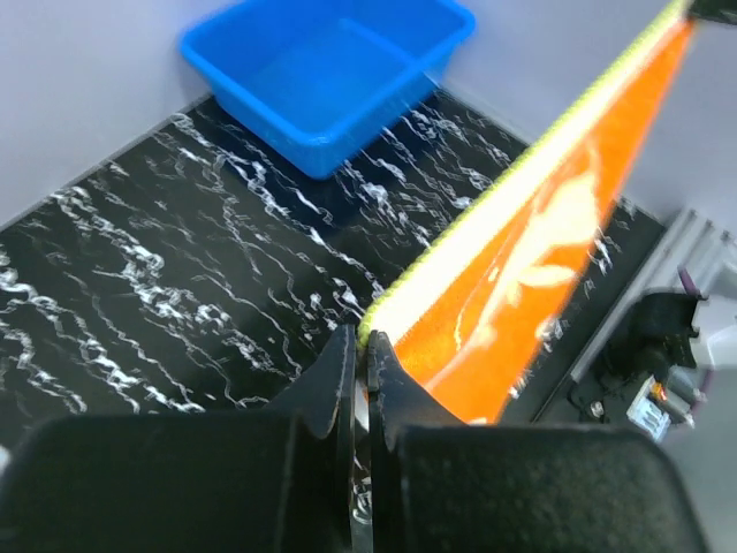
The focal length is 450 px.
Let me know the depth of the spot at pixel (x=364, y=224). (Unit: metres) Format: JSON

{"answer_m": 0.686}

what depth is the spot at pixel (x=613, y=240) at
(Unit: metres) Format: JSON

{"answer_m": 0.702}

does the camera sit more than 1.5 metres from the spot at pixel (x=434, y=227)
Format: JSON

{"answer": false}

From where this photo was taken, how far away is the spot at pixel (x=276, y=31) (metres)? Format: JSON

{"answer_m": 0.781}

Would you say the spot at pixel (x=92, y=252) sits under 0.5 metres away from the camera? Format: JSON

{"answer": false}

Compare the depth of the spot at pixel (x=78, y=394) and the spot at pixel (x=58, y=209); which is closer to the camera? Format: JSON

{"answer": "spot at pixel (x=78, y=394)"}

